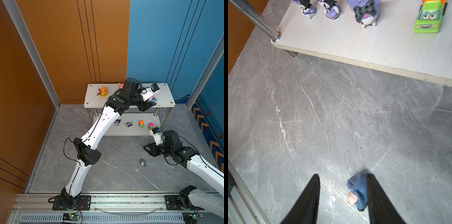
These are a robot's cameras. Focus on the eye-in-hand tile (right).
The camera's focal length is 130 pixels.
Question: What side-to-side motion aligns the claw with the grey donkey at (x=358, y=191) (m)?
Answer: 0.022 meters right

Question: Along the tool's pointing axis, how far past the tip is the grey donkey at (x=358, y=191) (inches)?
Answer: 2.2 inches

